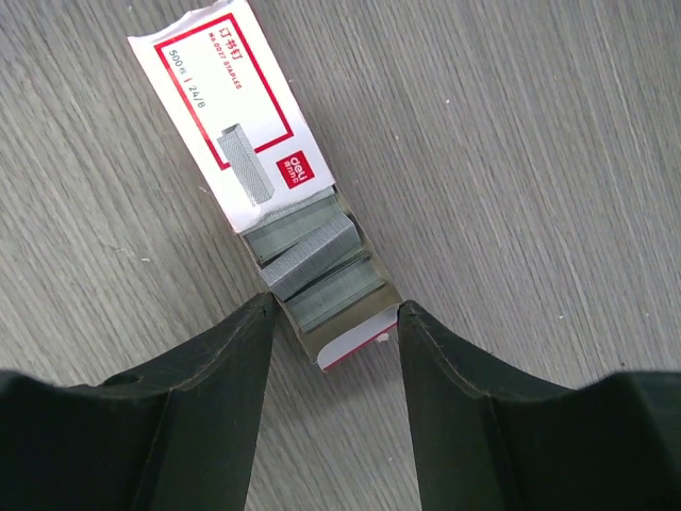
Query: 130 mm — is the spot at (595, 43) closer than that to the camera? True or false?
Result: False
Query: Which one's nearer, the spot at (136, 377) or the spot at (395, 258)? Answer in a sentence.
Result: It's the spot at (136, 377).
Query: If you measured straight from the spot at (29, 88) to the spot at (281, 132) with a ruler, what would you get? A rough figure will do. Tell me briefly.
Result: About 79 mm apart.
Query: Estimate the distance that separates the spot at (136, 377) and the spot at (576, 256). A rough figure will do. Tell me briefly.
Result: Roughly 179 mm.
